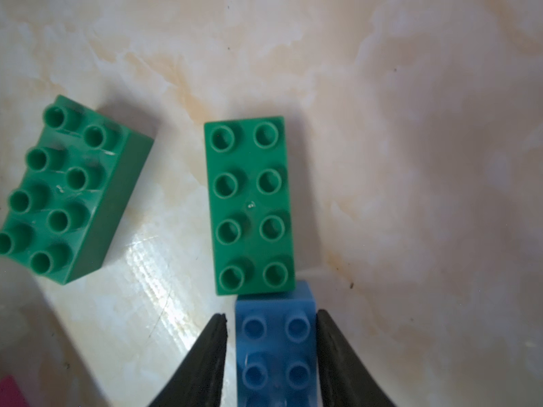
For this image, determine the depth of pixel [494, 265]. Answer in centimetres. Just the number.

11.2

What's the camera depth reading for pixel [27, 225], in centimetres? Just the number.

9.2

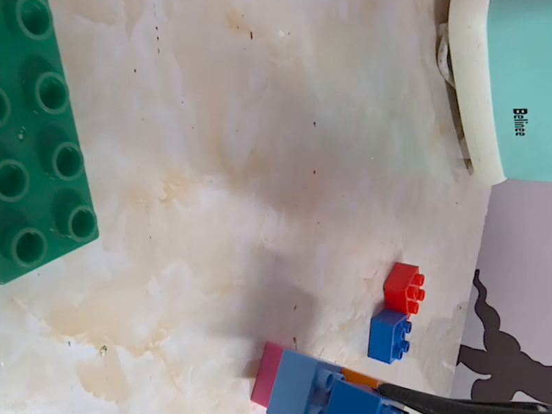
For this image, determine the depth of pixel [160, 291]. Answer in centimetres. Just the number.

17.5

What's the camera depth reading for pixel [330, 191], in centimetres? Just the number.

29.4

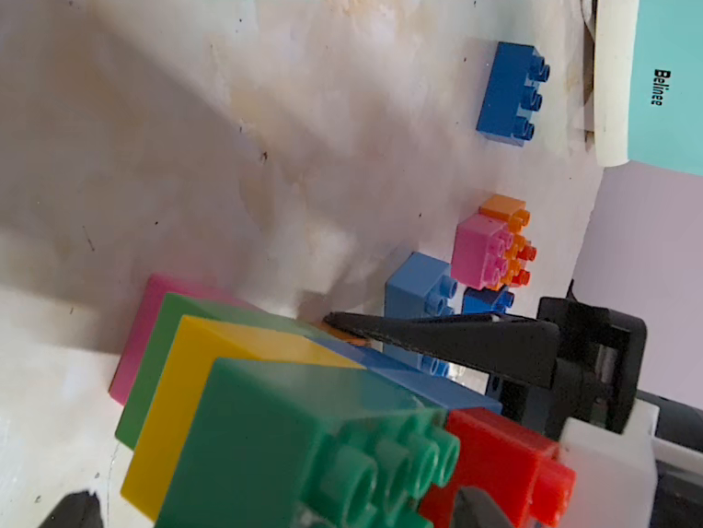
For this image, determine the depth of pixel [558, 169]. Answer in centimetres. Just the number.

54.8

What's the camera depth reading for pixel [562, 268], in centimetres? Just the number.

70.4

